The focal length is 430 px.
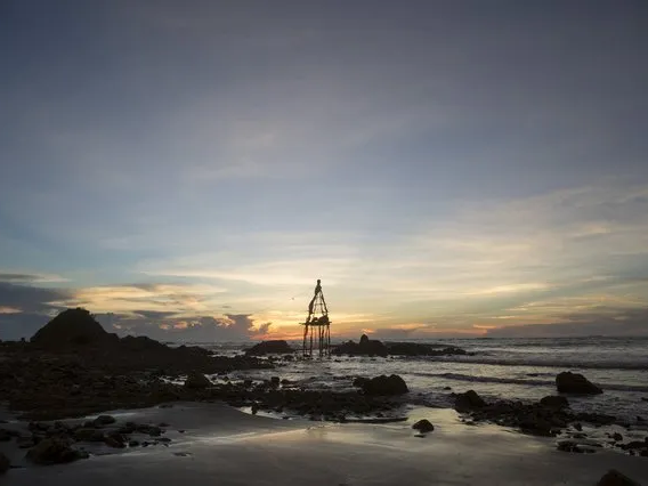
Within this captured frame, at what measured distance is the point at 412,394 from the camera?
24.5 metres

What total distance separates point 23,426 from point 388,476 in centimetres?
953

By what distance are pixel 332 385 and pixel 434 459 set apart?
19.7 metres

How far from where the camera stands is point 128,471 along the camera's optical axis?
26.2 feet

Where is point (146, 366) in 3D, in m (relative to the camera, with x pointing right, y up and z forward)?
(-16.44, -11.51, 40.08)

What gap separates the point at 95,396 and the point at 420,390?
57.7 feet

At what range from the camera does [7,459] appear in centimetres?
799

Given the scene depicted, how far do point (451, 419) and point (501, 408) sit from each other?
3.28 m

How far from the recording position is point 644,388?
86.6 ft

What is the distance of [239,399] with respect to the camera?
20.3 m

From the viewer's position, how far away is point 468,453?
1097cm

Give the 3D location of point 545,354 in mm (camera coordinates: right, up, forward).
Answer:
(34123, -17172, 66744)

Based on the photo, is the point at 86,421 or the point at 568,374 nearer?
the point at 86,421

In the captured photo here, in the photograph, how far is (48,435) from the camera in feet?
33.7

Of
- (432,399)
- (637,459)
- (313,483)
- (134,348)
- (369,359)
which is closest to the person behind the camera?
(313,483)

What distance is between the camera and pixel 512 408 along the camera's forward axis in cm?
1863

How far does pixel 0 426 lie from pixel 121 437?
358cm

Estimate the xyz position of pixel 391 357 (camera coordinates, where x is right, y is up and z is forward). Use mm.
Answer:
(11955, -20272, 76341)

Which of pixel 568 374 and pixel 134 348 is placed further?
pixel 134 348

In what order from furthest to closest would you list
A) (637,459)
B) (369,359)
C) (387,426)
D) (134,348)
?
(369,359), (134,348), (387,426), (637,459)

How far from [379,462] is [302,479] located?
88.5 inches

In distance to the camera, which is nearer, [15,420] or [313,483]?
[313,483]

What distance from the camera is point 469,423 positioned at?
627 inches
